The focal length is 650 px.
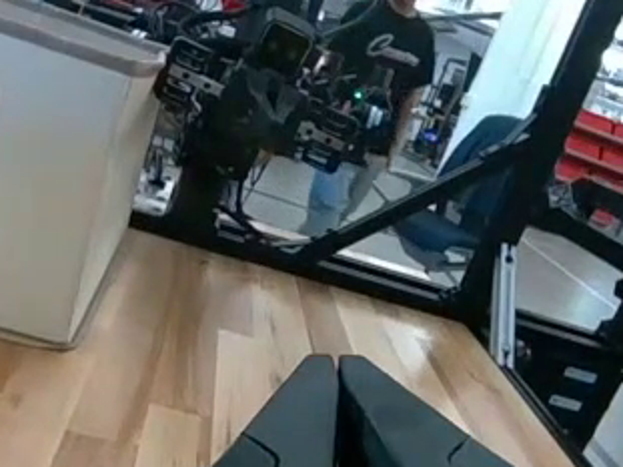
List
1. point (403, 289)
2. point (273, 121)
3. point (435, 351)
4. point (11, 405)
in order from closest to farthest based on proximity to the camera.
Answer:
1. point (11, 405)
2. point (273, 121)
3. point (435, 351)
4. point (403, 289)

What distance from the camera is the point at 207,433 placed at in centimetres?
41.4

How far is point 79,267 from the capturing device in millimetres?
441

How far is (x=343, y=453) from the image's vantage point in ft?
0.293

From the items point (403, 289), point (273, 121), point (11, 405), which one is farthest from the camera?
point (403, 289)

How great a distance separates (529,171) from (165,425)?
0.547 meters

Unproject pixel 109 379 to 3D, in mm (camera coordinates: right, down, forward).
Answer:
(-139, 101, 434)

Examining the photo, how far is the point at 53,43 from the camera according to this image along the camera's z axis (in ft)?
1.302

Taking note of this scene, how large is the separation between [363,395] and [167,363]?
16.46 inches

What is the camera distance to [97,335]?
484 mm

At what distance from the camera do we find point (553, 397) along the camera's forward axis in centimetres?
86.2

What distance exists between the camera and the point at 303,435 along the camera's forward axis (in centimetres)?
7.3

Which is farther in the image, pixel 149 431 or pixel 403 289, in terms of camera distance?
pixel 403 289

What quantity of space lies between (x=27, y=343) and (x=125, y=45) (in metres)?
0.354

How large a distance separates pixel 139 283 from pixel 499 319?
0.418m

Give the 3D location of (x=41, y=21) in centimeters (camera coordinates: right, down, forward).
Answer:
(-28.0, -21.9, 66.9)

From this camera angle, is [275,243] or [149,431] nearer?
[149,431]

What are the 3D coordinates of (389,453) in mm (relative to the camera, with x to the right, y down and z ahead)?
(9, 25, 72)

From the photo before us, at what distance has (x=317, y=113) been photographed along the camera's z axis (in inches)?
24.01

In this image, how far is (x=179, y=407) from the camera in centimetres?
43.1

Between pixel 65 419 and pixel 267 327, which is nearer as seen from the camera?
pixel 65 419

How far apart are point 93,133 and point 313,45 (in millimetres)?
259

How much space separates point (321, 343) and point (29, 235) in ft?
0.959
